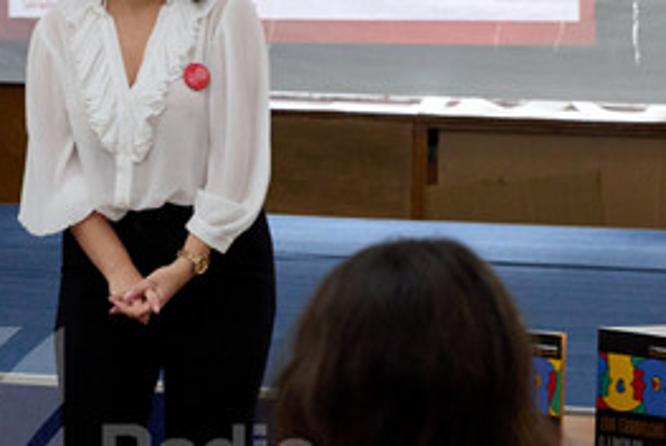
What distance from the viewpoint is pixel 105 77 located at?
288cm

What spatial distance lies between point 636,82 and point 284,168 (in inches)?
51.9

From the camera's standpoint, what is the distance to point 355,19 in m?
6.59

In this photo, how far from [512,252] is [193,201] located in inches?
124

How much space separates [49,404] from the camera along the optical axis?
12.9 ft

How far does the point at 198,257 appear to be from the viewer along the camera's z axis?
2813 millimetres

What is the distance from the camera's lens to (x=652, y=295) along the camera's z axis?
5.19 metres

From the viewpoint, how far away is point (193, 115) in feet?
9.40

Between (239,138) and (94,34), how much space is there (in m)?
0.31

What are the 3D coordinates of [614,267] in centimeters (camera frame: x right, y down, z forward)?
(87, 14, 563)

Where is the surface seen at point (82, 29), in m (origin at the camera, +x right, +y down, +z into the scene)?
(-0.42, -0.32, 2.91)

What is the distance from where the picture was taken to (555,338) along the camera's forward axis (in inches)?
107

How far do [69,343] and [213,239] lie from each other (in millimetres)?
319

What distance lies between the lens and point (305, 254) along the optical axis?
18.8 feet

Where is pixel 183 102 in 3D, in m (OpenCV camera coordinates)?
(-0.24, -0.19, 2.85)

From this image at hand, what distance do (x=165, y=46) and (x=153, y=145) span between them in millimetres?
164

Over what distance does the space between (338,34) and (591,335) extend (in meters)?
2.33
